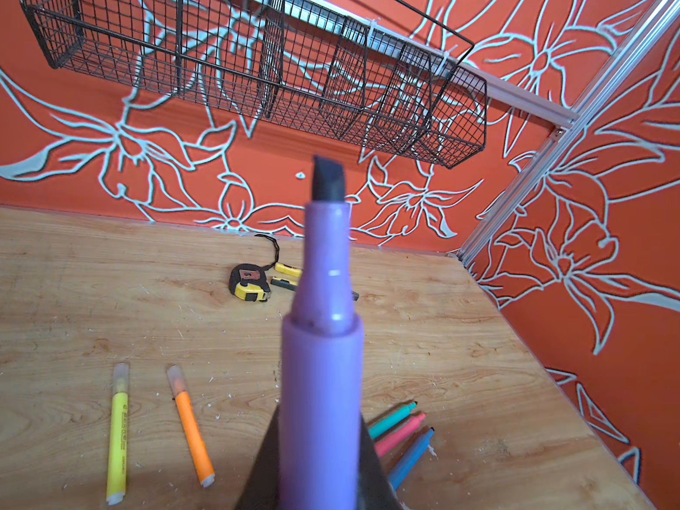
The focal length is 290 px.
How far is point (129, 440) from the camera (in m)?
0.32
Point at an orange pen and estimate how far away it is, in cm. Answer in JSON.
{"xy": [205, 472], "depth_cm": 31.4}
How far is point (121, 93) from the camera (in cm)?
45.0
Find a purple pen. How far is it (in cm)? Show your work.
Pixel: (333, 321)
Endpoints: (282, 338), (363, 341)
Apparent size = √((363 - 282)² + (341 - 338)²) = 81 px
True size ≈ 1.5 cm
Distance from the camera = focal length × true size / apparent size = 290 × 1.5 / 81 = 5.4 cm
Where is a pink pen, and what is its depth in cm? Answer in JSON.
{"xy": [388, 443], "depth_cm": 39.7}
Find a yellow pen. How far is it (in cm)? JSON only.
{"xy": [115, 484], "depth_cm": 28.5}
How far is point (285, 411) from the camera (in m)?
0.06
